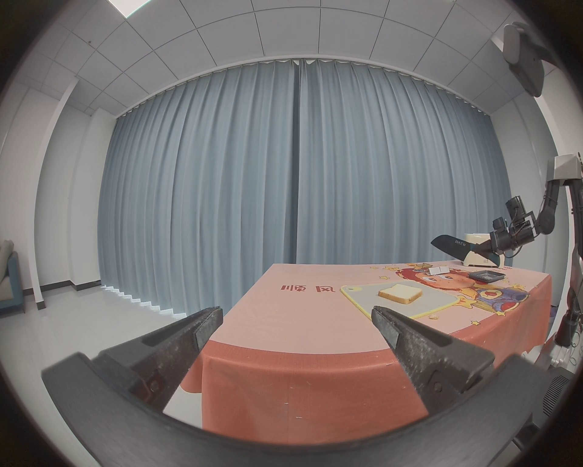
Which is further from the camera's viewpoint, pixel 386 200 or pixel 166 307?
pixel 166 307

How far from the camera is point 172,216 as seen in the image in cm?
130.4

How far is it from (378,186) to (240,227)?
117.4 cm

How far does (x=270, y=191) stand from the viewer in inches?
47.95

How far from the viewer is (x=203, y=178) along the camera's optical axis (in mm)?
1279

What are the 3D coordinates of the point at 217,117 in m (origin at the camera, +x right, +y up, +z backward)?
(-0.741, 1.173, -1.284)

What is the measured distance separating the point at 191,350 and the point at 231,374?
0.138 meters

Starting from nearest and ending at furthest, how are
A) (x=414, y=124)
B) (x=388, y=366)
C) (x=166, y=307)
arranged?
(x=388, y=366), (x=414, y=124), (x=166, y=307)

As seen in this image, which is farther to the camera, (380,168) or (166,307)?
(166,307)

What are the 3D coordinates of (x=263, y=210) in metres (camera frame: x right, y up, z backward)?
(-0.214, 0.180, -1.208)

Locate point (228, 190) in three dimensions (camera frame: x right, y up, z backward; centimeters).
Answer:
(-54.0, 36.8, -128.3)

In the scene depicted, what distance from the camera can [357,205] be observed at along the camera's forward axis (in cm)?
119.1

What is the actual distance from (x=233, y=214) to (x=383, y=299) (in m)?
1.228

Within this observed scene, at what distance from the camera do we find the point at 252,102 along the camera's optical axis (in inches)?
48.54

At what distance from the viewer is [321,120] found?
118.1 cm

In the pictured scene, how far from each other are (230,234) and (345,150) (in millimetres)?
1204

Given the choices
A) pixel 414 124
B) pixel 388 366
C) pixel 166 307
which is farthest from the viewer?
pixel 166 307

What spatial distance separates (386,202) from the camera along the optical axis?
1.163 meters

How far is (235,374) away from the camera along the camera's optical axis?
143mm

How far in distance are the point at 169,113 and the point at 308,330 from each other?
246.9 cm

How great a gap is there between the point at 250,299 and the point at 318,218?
964 millimetres

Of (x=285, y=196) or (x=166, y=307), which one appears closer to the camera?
(x=285, y=196)

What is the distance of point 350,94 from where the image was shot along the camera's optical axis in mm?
1180
